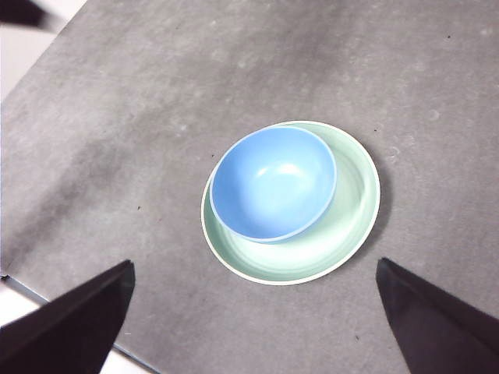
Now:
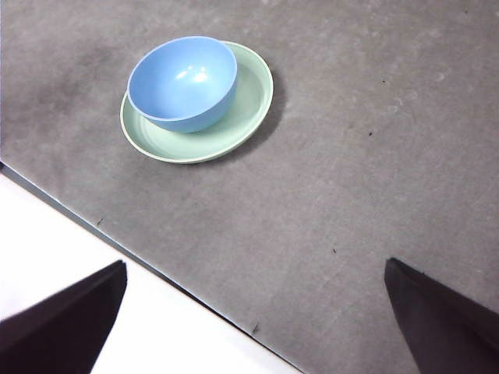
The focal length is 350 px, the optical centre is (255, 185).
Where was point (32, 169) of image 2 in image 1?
[42, 283]
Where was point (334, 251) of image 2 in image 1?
[355, 338]
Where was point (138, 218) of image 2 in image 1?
[147, 325]
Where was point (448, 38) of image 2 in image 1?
[436, 69]
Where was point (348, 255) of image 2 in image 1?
[372, 341]
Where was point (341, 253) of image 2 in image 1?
[363, 340]
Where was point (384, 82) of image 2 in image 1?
[376, 131]
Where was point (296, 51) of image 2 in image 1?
[280, 112]
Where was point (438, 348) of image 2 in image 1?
on the gripper
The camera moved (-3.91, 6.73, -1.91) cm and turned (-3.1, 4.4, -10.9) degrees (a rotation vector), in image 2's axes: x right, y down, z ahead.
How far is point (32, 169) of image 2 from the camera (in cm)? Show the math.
Match in image 1: (42, 283)
Lens distortion: small
Corrected for the turn = (42, 283) rotated by (3.1, -4.4, 10.9) degrees = (-8, 221)
Disparity in y = 221 − 169 = 52 px
Pixels from centre = 221 − 185 = 36 px
Depth = (focal length × move down − pixels from centre × move ahead) ÷ disparity = (350 × 6.73 − 36 × (-1.91)) ÷ 52 = (2355.5 − (-68.76)) ÷ 52 = 2424.26 ÷ 52 = 46.6 cm
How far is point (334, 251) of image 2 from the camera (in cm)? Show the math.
Match in image 1: (355, 338)
Lens distortion: small
Corrected for the turn = (355, 338) rotated by (3.1, -4.4, 10.9) degrees = (297, 327)
Disparity in y = 327 − 251 = 76 px
Pixels from centre = 327 − 185 = 142 px
Depth = (focal length × move down − pixels from centre × move ahead) ÷ disparity = (350 × 6.73 − 142 × (-1.91)) ÷ 76 = (2355.5 − (-271.22)) ÷ 76 = 2626.72 ÷ 76 = 34.6 cm
